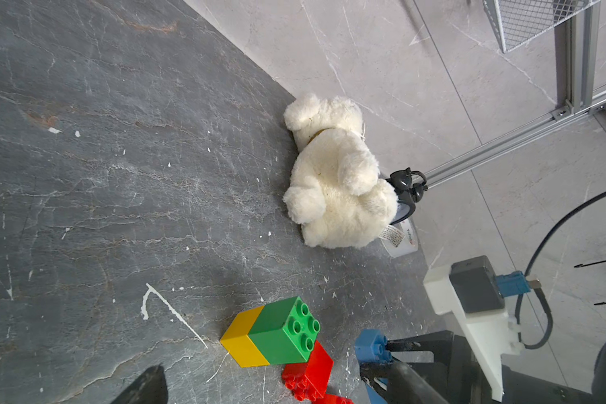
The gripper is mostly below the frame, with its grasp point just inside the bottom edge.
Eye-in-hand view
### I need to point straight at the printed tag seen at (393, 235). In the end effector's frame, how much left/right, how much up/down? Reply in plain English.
The gripper should go 0.161 metres to the right and 0.087 metres down.

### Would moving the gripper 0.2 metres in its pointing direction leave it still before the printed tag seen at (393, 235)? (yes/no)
Yes.

